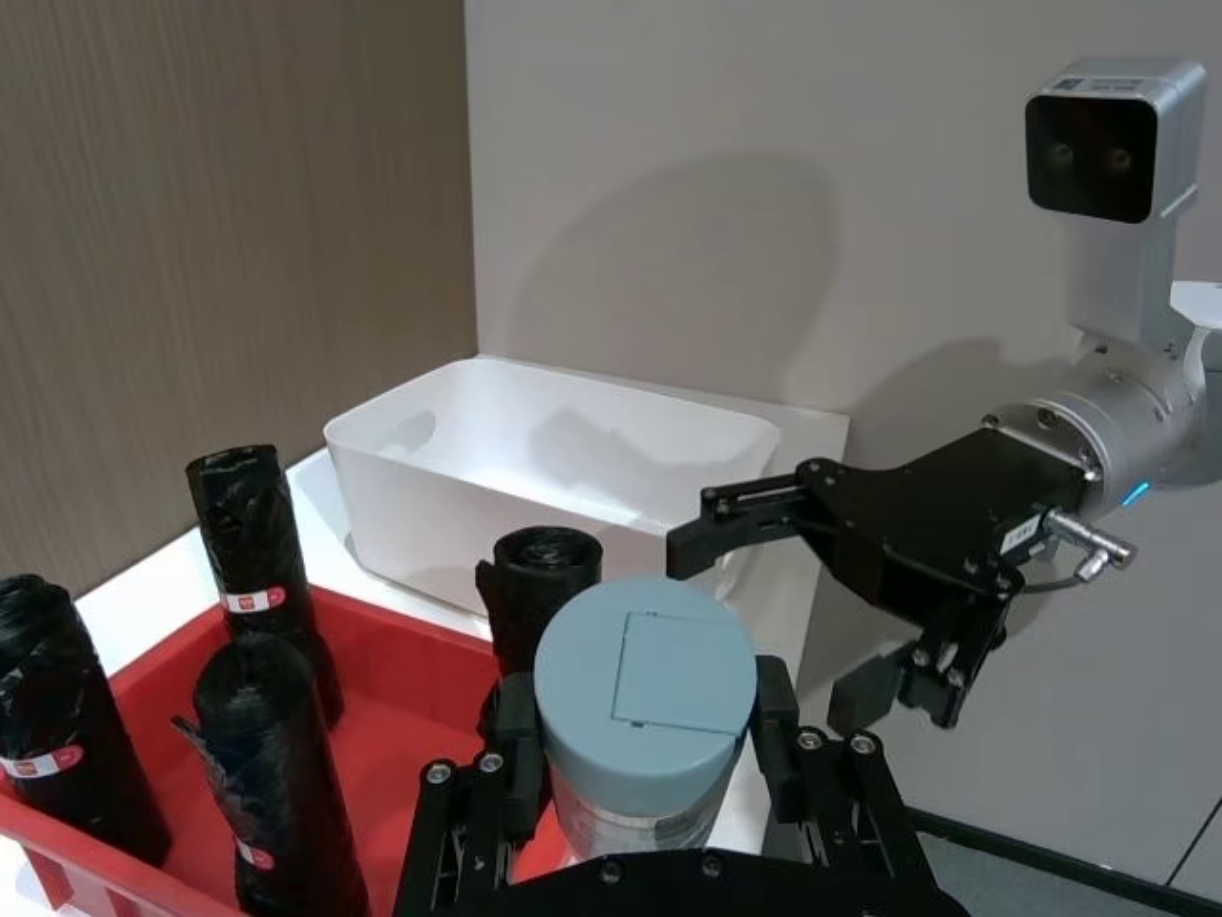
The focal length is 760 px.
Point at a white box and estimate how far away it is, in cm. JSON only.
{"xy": [482, 449], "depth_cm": 69.6}
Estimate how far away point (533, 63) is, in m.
0.849
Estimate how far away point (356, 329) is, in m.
0.775
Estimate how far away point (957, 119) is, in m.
0.737
